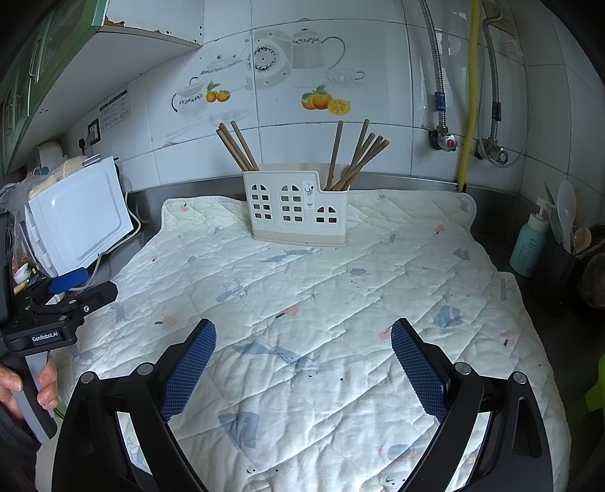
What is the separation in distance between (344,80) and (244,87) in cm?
21.4

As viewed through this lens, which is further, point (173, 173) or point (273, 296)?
point (173, 173)

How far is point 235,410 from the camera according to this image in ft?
0.608

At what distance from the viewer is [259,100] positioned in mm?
411

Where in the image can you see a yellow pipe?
[471, 94]

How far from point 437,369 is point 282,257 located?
0.350m

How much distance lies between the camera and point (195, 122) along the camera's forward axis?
1.484 feet

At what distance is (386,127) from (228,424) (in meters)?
0.540

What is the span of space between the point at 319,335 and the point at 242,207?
353 mm

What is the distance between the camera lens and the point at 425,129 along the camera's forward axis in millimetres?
383

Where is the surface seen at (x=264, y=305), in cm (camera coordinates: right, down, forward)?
(-5.1, 6.5, 31.0)

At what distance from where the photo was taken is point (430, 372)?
6.9cm

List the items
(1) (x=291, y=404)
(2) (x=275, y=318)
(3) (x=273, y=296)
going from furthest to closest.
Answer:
(3) (x=273, y=296)
(2) (x=275, y=318)
(1) (x=291, y=404)

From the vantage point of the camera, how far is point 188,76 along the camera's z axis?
15.06 inches

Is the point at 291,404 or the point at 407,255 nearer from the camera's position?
the point at 291,404

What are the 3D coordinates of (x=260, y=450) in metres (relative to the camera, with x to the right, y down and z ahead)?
(-0.036, 0.169, 0.149)

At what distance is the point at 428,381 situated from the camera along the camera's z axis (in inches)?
2.75

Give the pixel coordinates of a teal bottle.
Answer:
(529, 246)

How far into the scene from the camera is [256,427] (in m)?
0.170
